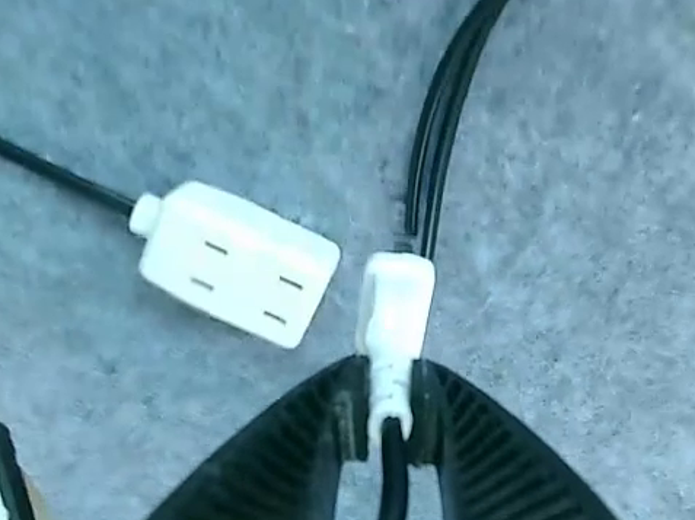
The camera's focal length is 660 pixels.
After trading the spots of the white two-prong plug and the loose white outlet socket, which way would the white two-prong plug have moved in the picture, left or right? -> left
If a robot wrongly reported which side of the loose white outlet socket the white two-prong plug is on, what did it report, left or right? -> left
